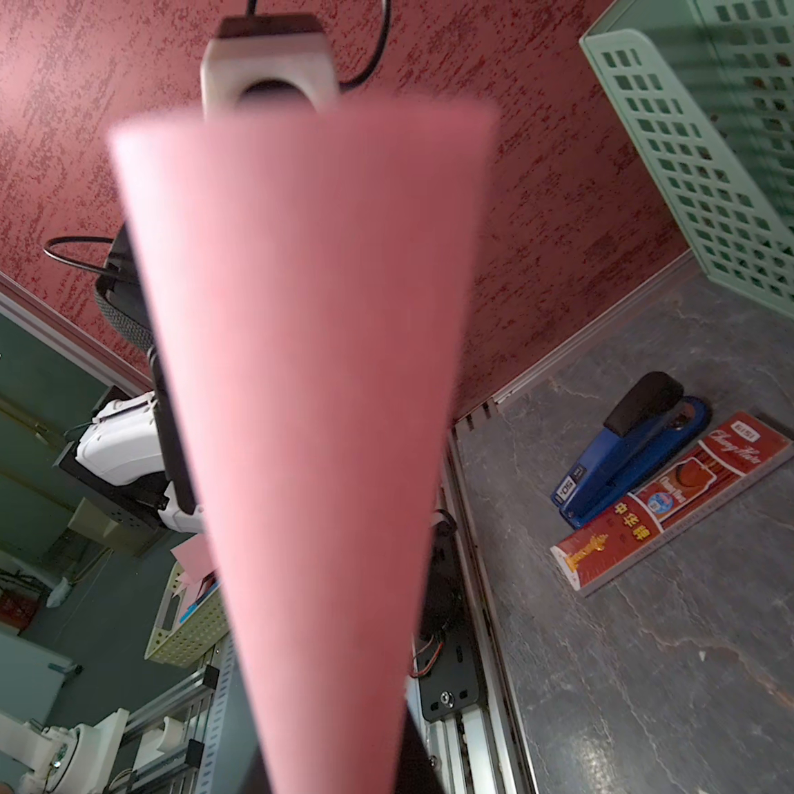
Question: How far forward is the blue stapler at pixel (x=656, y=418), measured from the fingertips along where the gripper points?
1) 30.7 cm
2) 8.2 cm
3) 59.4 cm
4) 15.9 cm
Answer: 1) 30.7 cm

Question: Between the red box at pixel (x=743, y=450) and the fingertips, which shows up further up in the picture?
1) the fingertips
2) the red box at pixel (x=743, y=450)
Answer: 2) the red box at pixel (x=743, y=450)

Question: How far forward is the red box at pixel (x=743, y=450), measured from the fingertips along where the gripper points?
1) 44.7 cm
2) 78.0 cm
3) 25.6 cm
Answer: 3) 25.6 cm

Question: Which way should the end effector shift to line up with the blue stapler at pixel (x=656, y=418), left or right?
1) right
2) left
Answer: 1) right

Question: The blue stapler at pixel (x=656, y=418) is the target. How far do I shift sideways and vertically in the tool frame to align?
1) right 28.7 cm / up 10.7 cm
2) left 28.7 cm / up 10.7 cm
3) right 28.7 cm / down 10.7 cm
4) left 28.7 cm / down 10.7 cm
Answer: 3) right 28.7 cm / down 10.7 cm

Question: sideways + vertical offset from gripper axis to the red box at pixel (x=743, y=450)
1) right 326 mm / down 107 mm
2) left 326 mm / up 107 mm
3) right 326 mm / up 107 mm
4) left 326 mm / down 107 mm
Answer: 1) right 326 mm / down 107 mm

